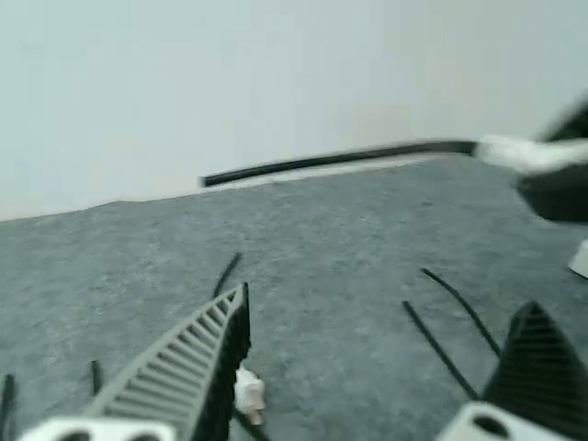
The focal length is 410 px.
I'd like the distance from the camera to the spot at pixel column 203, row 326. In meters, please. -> about 0.104 m
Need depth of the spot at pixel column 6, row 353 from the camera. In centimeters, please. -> about 31.8 cm
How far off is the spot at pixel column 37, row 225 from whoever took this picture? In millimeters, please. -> about 457 mm
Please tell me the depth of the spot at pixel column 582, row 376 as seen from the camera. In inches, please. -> about 3.3 in
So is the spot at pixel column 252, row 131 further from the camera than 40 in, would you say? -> no
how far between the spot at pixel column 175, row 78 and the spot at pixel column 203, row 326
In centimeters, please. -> about 37.3 cm
